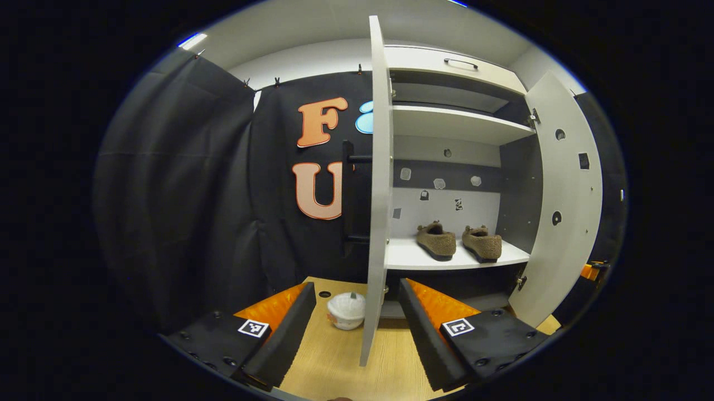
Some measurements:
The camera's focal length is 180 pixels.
How far would I have to move to get from the spot at <316, 262> to the cabinet shelf @ <407, 258> in a straight line?
632 mm
camera distance: the spot at <361, 269> less than the cabinet shelf @ <407, 258>? Write 1 for yes and 0 for no.
0
Which one is more distant from the lens: the spot at <420, 132> or the spot at <295, 181>?
the spot at <295, 181>
